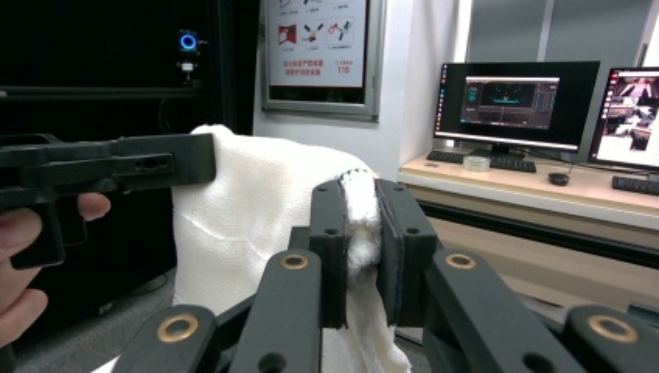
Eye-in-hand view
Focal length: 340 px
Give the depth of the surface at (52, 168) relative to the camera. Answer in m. approx. 0.124 meters
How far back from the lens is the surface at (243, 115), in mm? approx. 1431 millimeters
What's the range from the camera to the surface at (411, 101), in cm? approx. 136.4 centimeters
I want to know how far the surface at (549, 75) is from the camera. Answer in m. approx. 1.365 meters
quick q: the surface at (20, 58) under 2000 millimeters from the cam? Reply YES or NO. YES
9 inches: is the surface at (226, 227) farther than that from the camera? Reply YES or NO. NO
